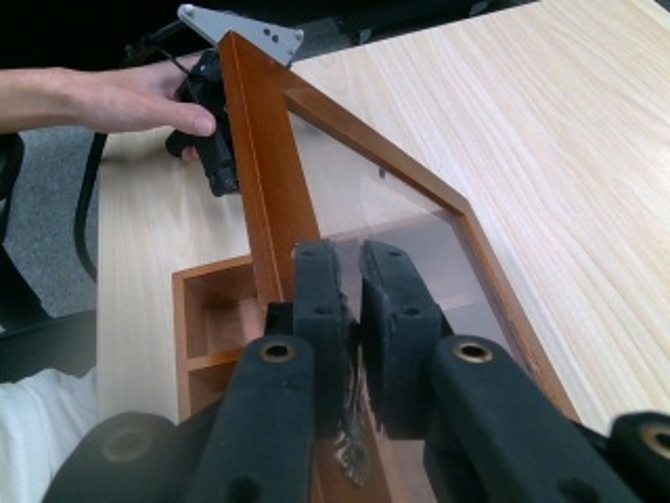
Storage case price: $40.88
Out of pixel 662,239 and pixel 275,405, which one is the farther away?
pixel 662,239

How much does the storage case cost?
The storage case costs $40.88.

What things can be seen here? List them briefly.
Wooden box, clear-paneled lid, table, hand, black gripper

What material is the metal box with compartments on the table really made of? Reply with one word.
Wood

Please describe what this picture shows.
A black gripper is in front of a wooden box with its clear-paneled lid raised on a table, while a person's hand holds a black device nearby.

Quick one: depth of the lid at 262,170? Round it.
16 centimetres

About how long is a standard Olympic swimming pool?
50 meters

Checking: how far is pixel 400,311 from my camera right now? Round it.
8 centimetres

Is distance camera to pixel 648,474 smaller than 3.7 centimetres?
no

